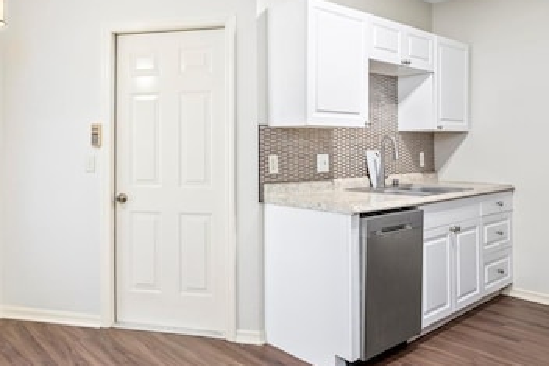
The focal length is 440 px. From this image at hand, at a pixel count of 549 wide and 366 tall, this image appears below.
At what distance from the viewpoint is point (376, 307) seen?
8.60 ft

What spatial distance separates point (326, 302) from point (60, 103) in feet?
7.03

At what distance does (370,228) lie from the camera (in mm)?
2519

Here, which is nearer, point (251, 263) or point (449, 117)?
point (251, 263)

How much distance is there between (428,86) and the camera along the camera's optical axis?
3788mm

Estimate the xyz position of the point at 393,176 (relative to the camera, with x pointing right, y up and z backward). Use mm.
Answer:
(967, 76, -3977)

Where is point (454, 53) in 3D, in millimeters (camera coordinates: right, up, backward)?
(1491, 1122, -3974)

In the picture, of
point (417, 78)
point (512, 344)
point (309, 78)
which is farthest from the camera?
point (417, 78)

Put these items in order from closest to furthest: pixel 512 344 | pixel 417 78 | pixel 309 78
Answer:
pixel 309 78
pixel 512 344
pixel 417 78

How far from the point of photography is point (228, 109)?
2.81 metres

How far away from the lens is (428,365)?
9.09 feet

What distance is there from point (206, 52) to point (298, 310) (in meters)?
1.71

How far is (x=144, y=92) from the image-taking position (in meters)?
2.88

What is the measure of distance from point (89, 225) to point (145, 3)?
1.56m

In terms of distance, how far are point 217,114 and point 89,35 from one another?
105cm

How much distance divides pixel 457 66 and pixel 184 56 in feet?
8.03

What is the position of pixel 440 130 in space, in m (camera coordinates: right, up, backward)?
(1.34, 0.47, -3.95)

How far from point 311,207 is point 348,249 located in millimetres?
306

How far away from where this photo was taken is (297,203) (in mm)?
2675

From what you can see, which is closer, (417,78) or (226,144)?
(226,144)

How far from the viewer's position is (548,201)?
3.95 m

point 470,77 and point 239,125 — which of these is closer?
point 239,125

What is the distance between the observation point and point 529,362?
291 centimetres
